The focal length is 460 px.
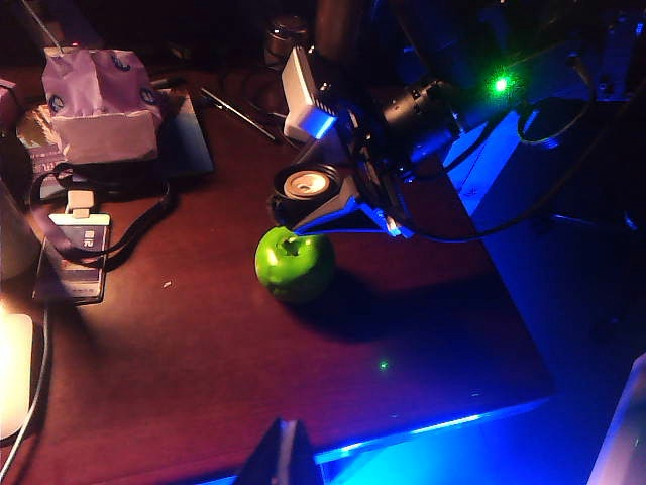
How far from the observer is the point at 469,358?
0.489m

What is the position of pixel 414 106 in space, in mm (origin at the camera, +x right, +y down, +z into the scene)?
(63, -105, 350)

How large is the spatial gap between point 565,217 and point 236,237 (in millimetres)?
1637

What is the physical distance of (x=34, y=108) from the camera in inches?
22.73

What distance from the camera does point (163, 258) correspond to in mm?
498

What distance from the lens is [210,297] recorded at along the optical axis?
48.1 cm

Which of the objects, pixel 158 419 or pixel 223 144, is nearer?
pixel 158 419

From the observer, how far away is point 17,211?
42.9 cm

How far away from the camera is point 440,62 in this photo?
32.4 cm

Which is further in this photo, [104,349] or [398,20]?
[104,349]

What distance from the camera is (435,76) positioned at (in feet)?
1.117

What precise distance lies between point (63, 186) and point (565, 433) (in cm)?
143.9

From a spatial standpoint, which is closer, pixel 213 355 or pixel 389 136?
pixel 389 136

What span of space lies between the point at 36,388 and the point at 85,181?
0.758ft

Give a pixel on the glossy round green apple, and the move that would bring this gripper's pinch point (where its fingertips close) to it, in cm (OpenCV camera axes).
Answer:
[295, 263], offset (-2.6, -1.9, 34.5)

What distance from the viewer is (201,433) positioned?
407 millimetres

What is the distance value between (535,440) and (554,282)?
23.25 inches

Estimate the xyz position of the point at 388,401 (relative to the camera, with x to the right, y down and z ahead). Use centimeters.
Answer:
(5.5, 15.5, 44.9)

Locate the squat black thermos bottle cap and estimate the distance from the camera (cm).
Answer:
(305, 184), 39.6 cm
